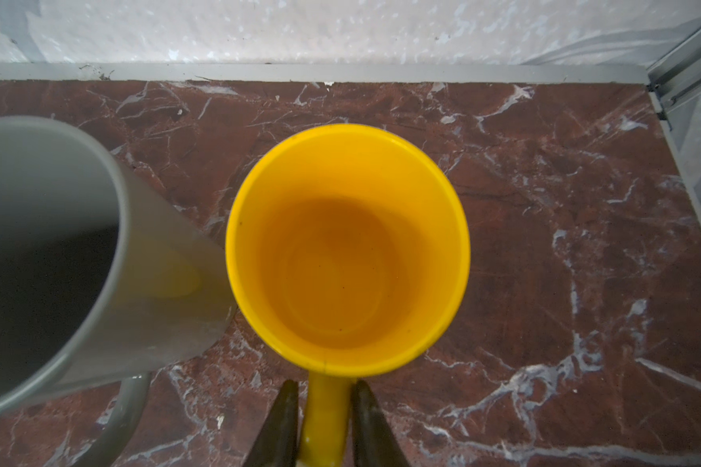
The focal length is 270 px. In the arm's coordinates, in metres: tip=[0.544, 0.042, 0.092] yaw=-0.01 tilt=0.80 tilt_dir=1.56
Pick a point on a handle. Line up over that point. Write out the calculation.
Handle: at (332, 409)
Where the gripper would land: (318, 392)
Offset right in the picture ~ 0.004 m
Offset up in the picture ~ -0.002 m
Picture right, in the arm's axes = (cos(yaw), sin(yaw)) = (cos(-0.01), sin(-0.01)) = (1.000, -0.010)
Picture up, in the arm's axes = (-sin(yaw), cos(yaw)) = (0.010, 1.000)
Move = offset right * picture right + offset up * picture up = 0.004 * (1.000, -0.010) + (-0.002) * (0.010, 1.000) = (0.004, -0.002) m
Goal = tip + move = (0.544, 0.042) + (0.004, -0.002) = (0.548, 0.040) m
Length of the move = sqrt(0.004**2 + (-0.002)**2) = 0.004 m
Lined up before moving (within 0.02 m)? 0.004 < 0.02, so yes
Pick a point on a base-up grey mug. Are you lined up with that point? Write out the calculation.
Base-up grey mug: at (39, 262)
Where the gripper would land: (318, 392)
Offset right in the picture ~ -0.121 m
Offset up in the picture ~ 0.047 m
Picture right, in the arm's axes = (cos(yaw), sin(yaw)) = (cos(-0.01), sin(-0.01)) = (1.000, -0.010)
Picture up, in the arm's axes = (-sin(yaw), cos(yaw)) = (0.010, 1.000)
Move = offset right * picture right + offset up * picture up = -0.121 * (1.000, -0.010) + 0.047 * (0.010, 1.000) = (-0.121, 0.048) m
Goal = tip + move = (0.544, 0.042) + (-0.121, 0.048) = (0.423, 0.090) m
Length of the move = sqrt((-0.121)**2 + 0.048**2) = 0.130 m
Lined up (within 0.02 m)? 0.130 >= 0.02, so no
